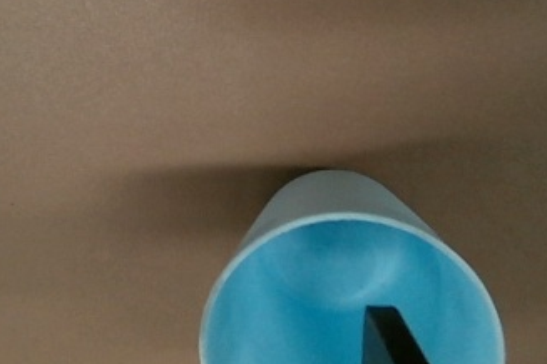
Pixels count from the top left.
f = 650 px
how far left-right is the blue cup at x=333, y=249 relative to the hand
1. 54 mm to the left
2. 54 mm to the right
2.
